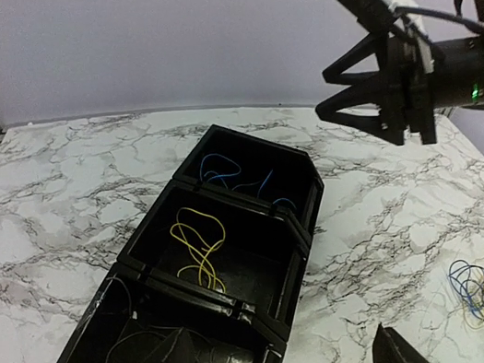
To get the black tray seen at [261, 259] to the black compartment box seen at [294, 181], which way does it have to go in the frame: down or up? up
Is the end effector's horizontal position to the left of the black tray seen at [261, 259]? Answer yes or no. no
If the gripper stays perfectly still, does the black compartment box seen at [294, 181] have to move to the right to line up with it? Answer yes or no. no
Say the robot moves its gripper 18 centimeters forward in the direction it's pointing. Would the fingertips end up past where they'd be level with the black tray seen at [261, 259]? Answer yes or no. no
